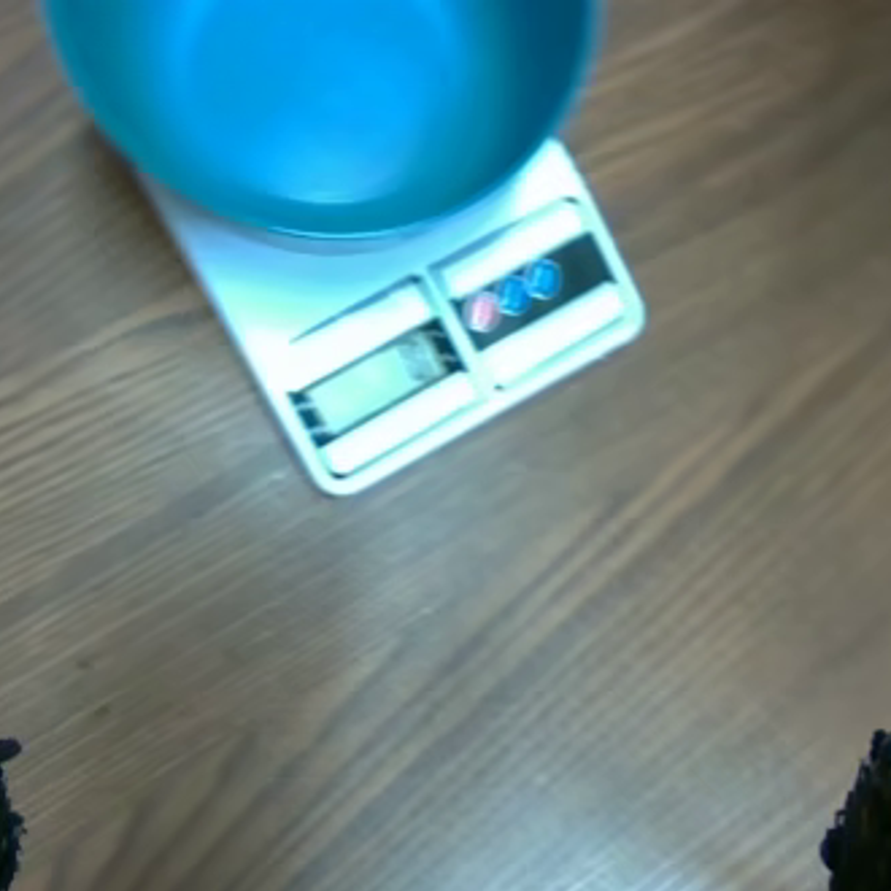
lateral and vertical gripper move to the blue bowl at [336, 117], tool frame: Left: 0.04 meters and up: 0.05 meters
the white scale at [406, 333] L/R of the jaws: Left
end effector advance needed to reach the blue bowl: 0.29 meters
